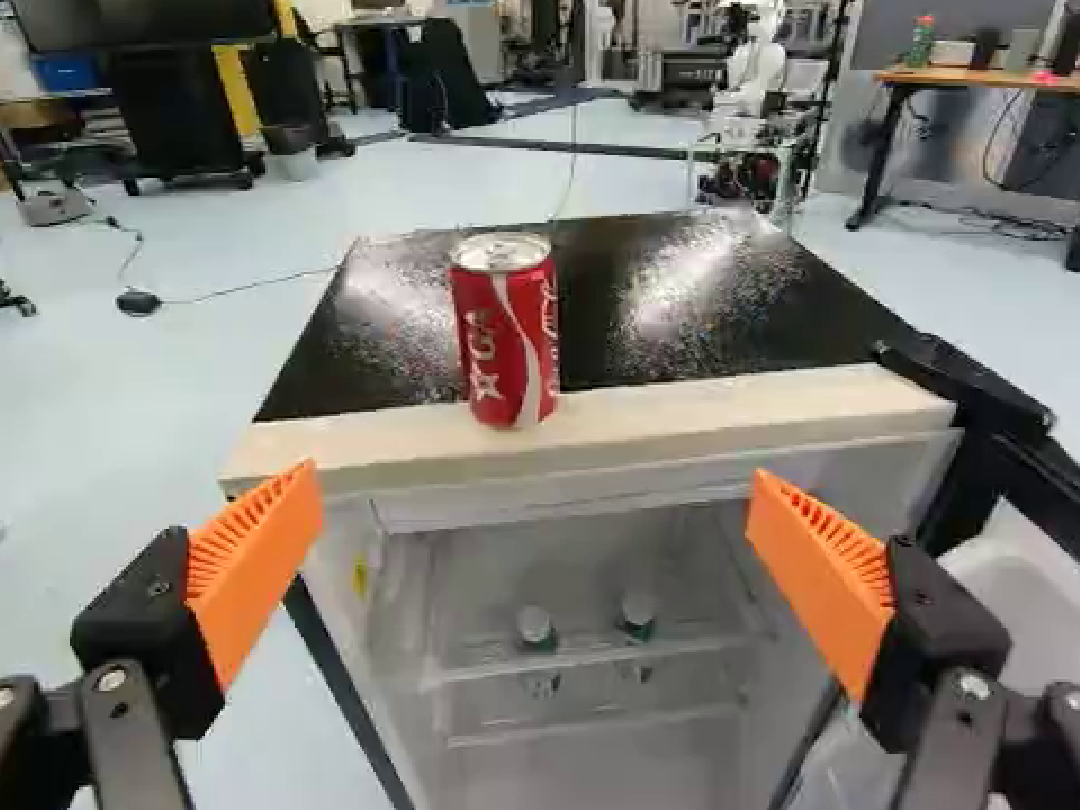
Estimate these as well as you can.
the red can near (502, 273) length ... 0.11m
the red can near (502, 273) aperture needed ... 0.05m
